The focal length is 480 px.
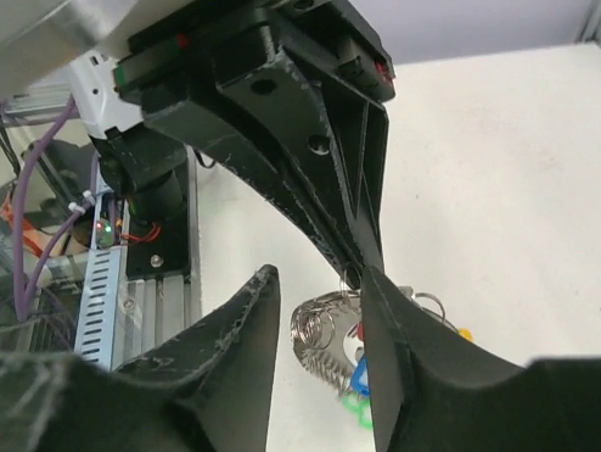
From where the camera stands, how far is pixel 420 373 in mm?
69

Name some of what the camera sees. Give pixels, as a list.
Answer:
- keyring (324, 331)

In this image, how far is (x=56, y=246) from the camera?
1.919 ft

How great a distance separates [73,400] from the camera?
0.04 metres

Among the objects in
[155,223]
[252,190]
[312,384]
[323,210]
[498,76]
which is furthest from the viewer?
[498,76]

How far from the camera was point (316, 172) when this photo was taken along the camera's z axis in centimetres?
17.4

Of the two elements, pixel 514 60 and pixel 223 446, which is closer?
pixel 223 446

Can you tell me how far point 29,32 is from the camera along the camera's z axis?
0.10 m

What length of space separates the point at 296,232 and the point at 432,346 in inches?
18.80

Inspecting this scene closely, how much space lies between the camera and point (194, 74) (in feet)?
0.48

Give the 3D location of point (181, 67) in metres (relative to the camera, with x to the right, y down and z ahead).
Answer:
(-0.036, -0.048, 0.146)

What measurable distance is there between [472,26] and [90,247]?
2.311 feet

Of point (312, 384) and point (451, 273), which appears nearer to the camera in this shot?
point (312, 384)

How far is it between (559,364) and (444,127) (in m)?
0.68

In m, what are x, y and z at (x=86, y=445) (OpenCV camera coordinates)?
(-0.016, 0.017, 0.037)

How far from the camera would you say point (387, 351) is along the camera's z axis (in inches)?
3.67

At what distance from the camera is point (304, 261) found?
0.53 meters

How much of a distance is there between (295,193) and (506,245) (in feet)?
1.40
